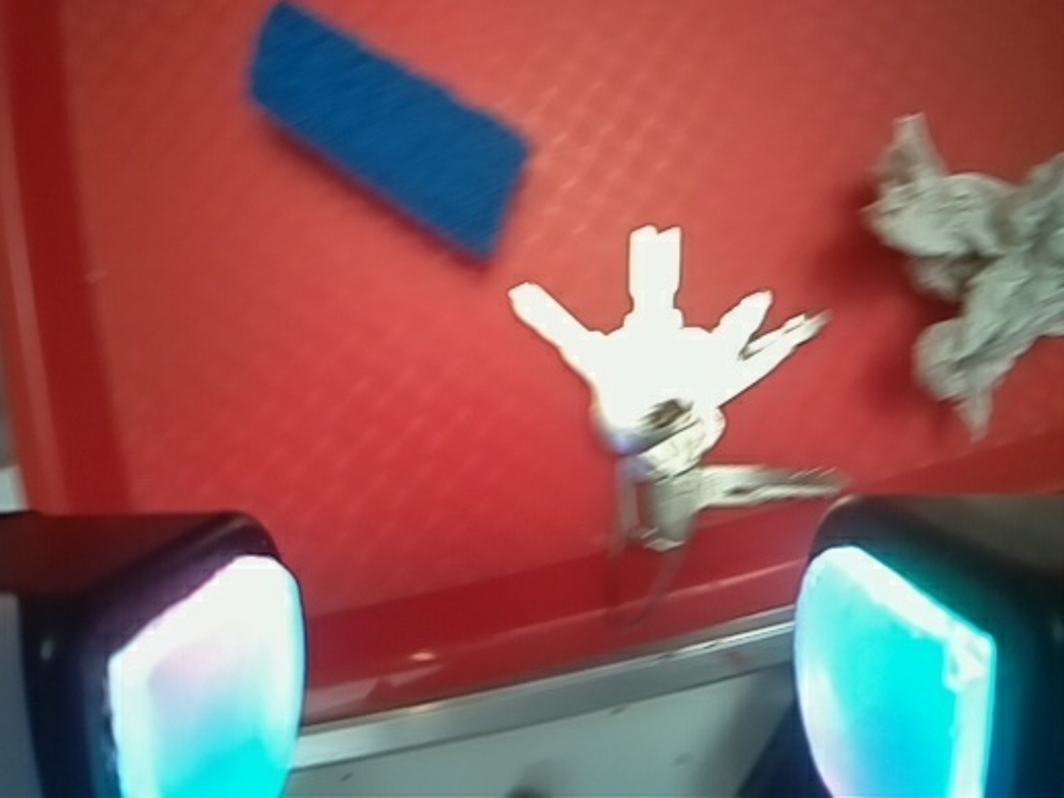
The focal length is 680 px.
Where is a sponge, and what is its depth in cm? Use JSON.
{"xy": [436, 158], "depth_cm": 14.8}
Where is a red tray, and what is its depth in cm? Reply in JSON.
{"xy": [700, 5], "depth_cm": 17.4}
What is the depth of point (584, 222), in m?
0.169
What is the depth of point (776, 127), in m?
0.172
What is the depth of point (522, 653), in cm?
15.0
